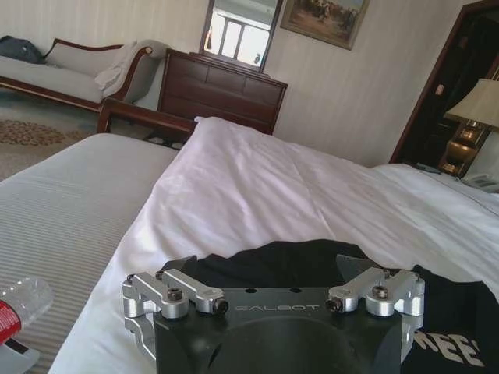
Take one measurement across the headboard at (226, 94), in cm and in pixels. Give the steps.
Actual size ≈ 113.6 cm
Edge pixels: (163, 78), (279, 109)
Apparent size = √((279 − 163)² + (109 − 78)²) = 120 px
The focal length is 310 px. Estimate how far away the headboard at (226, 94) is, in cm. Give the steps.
Depth = focal length × actual size / apparent size = 310 × 113.6 / 120 = 293.5 cm
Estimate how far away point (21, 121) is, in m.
2.469
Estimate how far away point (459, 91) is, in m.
3.279
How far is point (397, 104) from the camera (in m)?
3.510
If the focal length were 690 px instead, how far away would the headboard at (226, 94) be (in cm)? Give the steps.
Depth = focal length × actual size / apparent size = 690 × 113.6 / 120 = 653.2 cm
